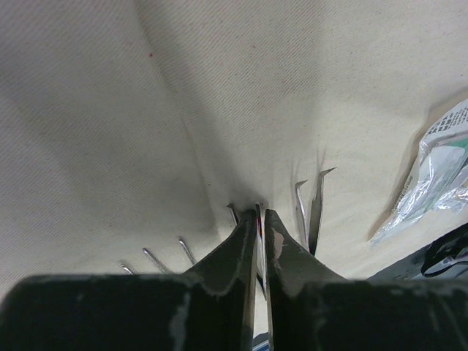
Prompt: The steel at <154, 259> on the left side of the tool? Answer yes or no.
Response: Yes.

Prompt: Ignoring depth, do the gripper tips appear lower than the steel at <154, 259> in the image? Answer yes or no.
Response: No.

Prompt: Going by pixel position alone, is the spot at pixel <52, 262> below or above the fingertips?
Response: Below.

